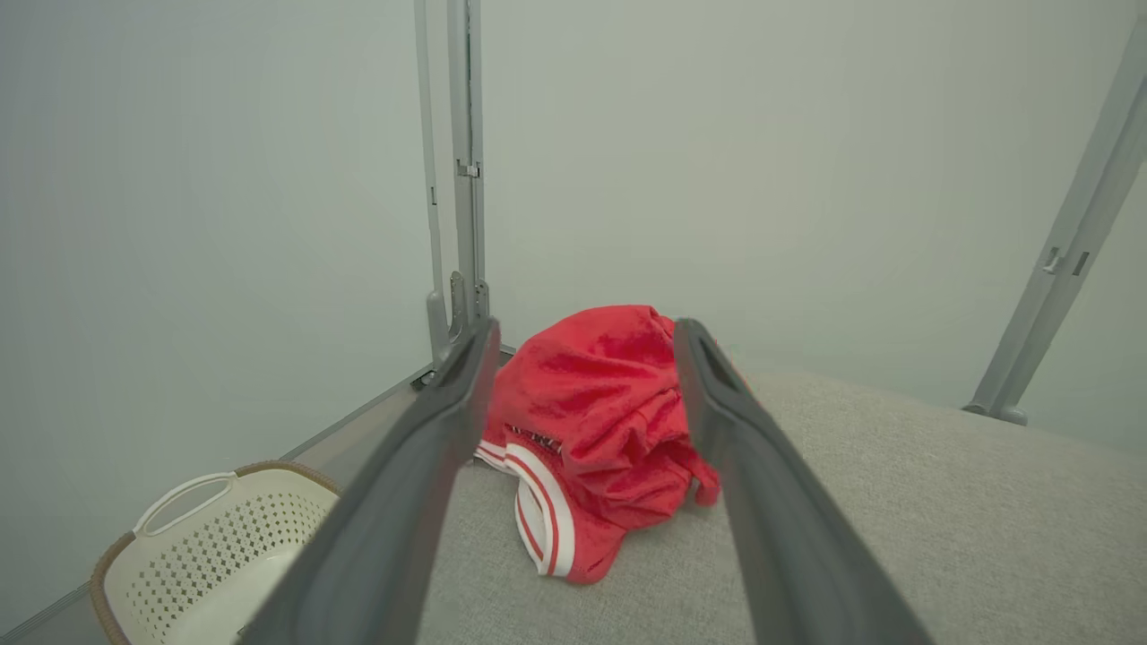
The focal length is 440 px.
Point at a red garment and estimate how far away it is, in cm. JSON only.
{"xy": [599, 430], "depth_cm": 25.2}
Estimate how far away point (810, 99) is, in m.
0.637
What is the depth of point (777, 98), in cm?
65.4
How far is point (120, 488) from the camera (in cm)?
48.0
